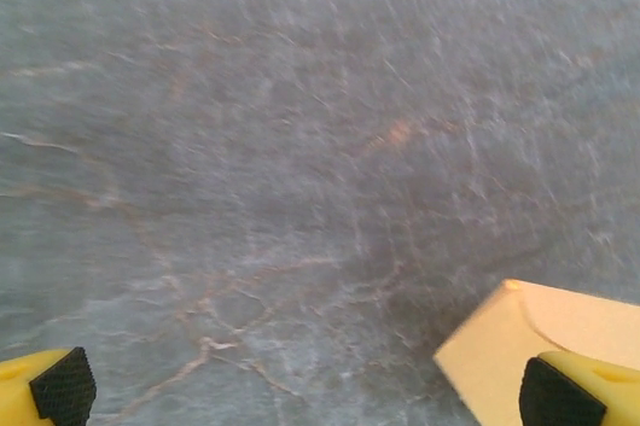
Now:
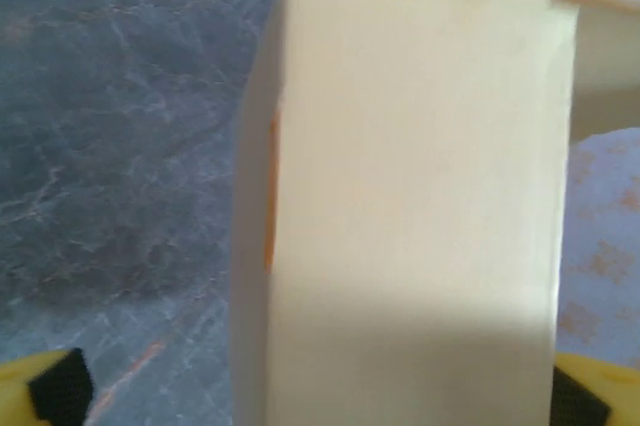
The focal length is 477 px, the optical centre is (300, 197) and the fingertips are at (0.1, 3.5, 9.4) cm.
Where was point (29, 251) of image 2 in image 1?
[365, 332]
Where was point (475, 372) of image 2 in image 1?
out of view
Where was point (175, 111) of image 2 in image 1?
[504, 227]
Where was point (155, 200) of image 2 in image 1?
[469, 313]
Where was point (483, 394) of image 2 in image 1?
out of view
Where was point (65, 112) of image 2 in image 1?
[417, 212]
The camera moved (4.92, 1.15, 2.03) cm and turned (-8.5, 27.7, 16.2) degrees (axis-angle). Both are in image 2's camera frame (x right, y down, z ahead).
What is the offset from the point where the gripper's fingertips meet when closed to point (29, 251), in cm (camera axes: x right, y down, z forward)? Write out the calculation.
Same point in image 1: (365, 332)
Lens distortion: small
Corrected for the turn = (365, 332) rotated by (8.5, -27.7, -16.2) degrees = (158, 271)
Parallax in x = 158 - 29 = 129 px
Pixels from centre = 158 - 300 = -142 px
Depth = (focal length * move right - pixels from centre * move ahead) / parallax = (477 * 4.92 - (-142) * 2.03) / 129 = (2346.84 - (-288.26)) / 129 = 2635.1 / 129 = 20.4 cm
Right of the camera ≈ -11.7 cm
Down from the camera ≈ 2.3 cm
Offset = (right, down, depth) - fingertips = (-11.7, 2.3, 20.4) - (0.1, 3.5, 9.4) = (-11.8, -1.2, 11.0) cm
Between the fingers? no
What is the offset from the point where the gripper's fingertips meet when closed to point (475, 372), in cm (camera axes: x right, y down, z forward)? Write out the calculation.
Same point in image 1: out of view, so can't triangulate
Depth by eye ≈ 7.4 cm
Right of the camera = (x - centre x) * depth / focal length = (475 - 300) * 7.4 / 477 = 2.7 cm
Down from the camera = (y - centre y) * depth / focal length = (372 - 197) * 7.4 / 477 = 2.7 cm
Offset = (right, down, depth) - fingertips = (2.7, 2.7, 7.4) - (0.1, 3.5, 9.4) = (2.6, -0.8, -2.0) cm
Between the fingers? maybe
